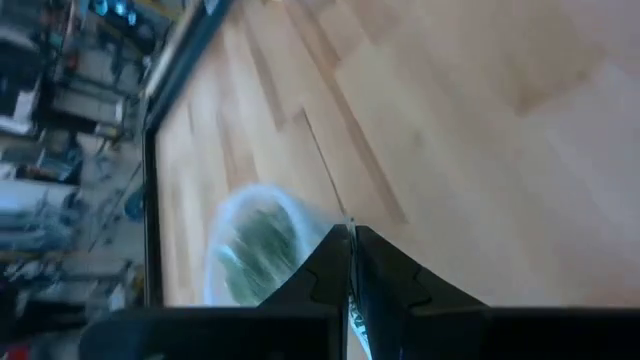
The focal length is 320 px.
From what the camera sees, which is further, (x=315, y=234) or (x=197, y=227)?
(x=197, y=227)

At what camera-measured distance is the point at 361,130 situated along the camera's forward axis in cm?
25.4

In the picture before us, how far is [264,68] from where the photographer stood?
0.38 meters

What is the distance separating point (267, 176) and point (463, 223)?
20.6cm

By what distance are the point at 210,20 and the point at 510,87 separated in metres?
0.46

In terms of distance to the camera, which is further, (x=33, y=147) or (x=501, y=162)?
(x=33, y=147)

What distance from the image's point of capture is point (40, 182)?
143.81 inches

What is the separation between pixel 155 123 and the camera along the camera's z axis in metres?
0.61

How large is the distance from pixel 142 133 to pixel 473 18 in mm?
635

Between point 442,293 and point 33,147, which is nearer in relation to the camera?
point 442,293

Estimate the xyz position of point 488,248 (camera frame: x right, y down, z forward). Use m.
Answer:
(0.089, 0.035, 0.174)

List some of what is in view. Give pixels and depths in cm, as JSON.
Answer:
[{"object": "cup", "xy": [225, 262], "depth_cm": 19.3}]

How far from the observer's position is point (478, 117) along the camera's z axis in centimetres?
19.0

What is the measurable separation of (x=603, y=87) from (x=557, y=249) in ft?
0.26

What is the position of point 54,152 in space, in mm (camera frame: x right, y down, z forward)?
(-3066, -352, 3658)

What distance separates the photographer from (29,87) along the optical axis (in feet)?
10.49

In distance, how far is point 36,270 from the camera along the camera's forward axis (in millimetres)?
3173

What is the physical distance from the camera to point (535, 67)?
6.81 inches
